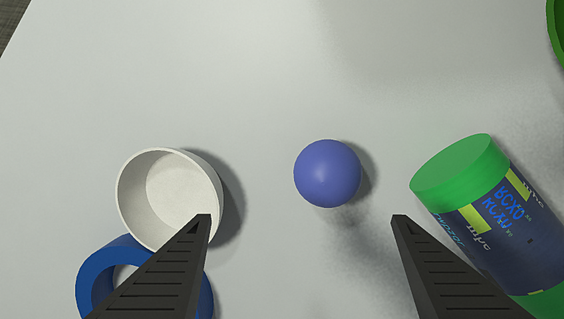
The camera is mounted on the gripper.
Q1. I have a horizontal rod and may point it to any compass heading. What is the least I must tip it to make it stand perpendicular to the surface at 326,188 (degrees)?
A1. 81°

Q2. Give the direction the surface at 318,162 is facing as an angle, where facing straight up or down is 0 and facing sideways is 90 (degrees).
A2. 35°

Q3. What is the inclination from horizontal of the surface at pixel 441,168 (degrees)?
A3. 90°

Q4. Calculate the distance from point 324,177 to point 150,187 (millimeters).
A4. 136 millimetres

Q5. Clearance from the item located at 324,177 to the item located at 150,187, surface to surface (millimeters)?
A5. 49 millimetres

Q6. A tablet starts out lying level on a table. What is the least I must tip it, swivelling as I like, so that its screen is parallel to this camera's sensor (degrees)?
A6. 20°

